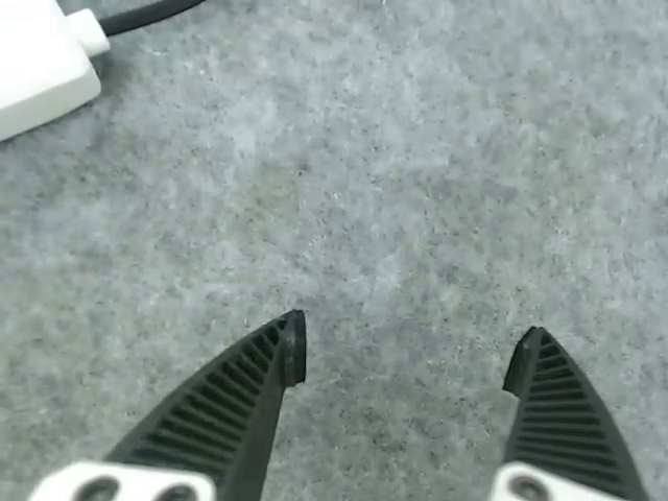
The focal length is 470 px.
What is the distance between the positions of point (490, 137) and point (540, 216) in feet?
0.11

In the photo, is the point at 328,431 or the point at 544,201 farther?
the point at 544,201

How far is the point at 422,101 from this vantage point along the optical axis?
16.9cm

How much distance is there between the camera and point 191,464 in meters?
0.08

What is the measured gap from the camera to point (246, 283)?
148 mm

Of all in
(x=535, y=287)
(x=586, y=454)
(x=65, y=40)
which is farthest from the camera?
(x=535, y=287)

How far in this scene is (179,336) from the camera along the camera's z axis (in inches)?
5.58

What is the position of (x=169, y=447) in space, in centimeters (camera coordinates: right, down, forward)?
(-2.8, 3.5, 8.3)

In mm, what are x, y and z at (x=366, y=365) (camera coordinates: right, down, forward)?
(12, 39, 153)

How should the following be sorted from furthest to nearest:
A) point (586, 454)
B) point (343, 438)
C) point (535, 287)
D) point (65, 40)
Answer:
point (535, 287) → point (343, 438) → point (65, 40) → point (586, 454)

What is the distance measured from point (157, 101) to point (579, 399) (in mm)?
139

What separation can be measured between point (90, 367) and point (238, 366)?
0.191ft

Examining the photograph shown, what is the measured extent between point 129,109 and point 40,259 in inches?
2.04

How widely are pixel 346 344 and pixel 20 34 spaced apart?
126 millimetres

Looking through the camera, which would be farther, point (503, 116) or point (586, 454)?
point (503, 116)

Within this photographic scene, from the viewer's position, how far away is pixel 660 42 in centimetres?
19.7

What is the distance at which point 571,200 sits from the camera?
17.7 centimetres

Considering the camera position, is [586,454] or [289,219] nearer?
[586,454]

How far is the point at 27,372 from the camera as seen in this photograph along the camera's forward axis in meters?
0.13

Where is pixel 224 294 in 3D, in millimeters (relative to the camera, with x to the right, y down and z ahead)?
(-32, 15, 146)

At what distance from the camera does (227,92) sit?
0.15 metres

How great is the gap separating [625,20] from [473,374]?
0.519ft

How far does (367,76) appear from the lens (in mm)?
166
